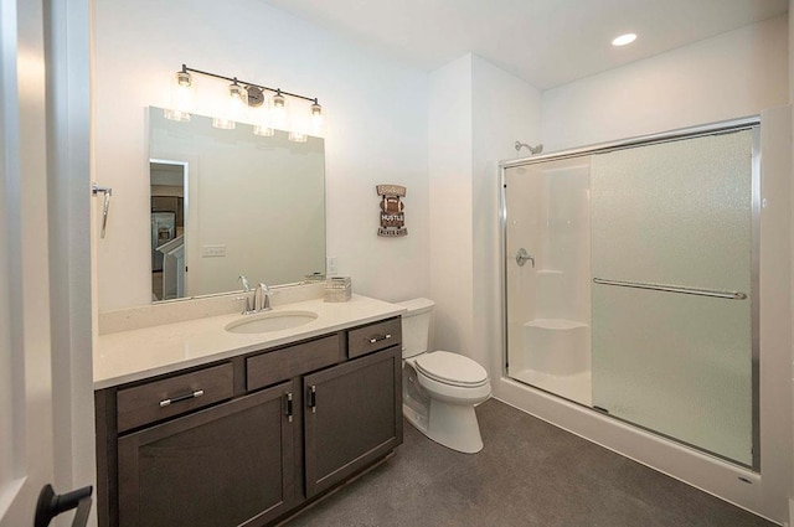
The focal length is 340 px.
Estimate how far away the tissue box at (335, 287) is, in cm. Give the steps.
Edge pixels: (324, 289), (351, 289)
Physical size ≈ 16.6 cm
Size in pixels = 351 - 324 = 27 px
Distance from the camera = focal length × physical size / size in pixels = 340 × 16.6 / 27 = 209.0 cm
